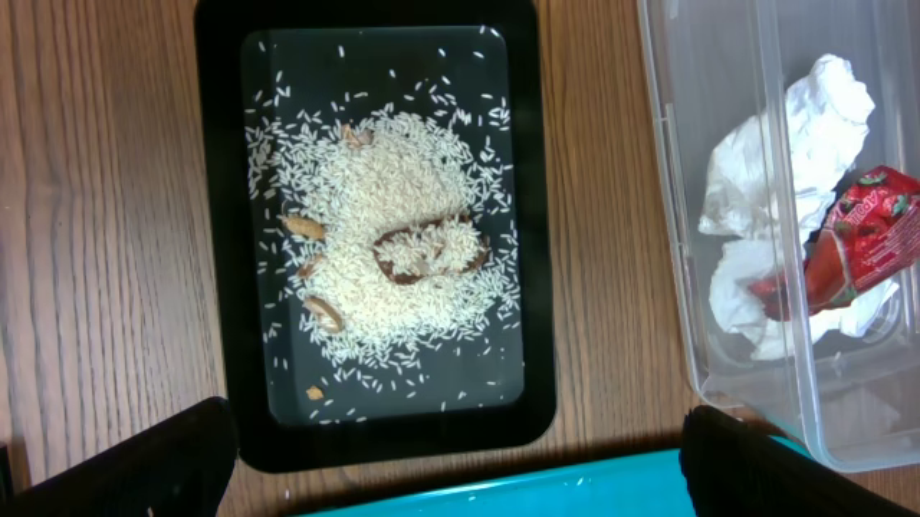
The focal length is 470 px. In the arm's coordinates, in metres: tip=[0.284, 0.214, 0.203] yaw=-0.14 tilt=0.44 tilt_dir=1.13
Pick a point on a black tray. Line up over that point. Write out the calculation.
Black tray: at (240, 26)
Spot straight below the gripper: (414, 301)
Offset right in the picture: about -0.107 m
Offset up in the picture: about 0.167 m
Picture right, in the arm's axes = (cos(yaw), sin(yaw)) = (cos(-0.14), sin(-0.14)) = (0.990, -0.140)
Picture up, in the arm's axes = (-sin(yaw), cos(yaw)) = (0.140, 0.990)
Move = offset right * picture right + offset up * picture up = -0.107 * (0.990, -0.140) + 0.167 * (0.140, 0.990) = (-0.083, 0.180) m
New position = tip + move = (0.284, 0.214) + (-0.083, 0.180) = (0.201, 0.394) m
Distance to move = sqrt((-0.083)^2 + 0.180^2) = 0.198 m
Already lined up (within 0.02 m)? 0.198 >= 0.02, so no
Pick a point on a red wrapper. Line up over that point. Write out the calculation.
Red wrapper: at (867, 249)
Spot straight below the gripper: (414, 301)
Offset right in the picture: about 0.292 m
Offset up in the picture: about 0.038 m
Picture right, in the arm's axes = (cos(yaw), sin(yaw)) = (cos(-0.14), sin(-0.14)) = (0.990, -0.140)
Picture up, in the arm's axes = (-sin(yaw), cos(yaw)) = (0.140, 0.990)
Move = offset right * picture right + offset up * picture up = 0.292 * (0.990, -0.140) + 0.038 * (0.140, 0.990) = (0.294, -0.003) m
New position = tip + move = (0.284, 0.214) + (0.294, -0.003) = (0.578, 0.211) m
Distance to move = sqrt(0.294^2 + (-0.003)^2) = 0.294 m
Already lined up (within 0.02 m)? 0.294 >= 0.02, so no
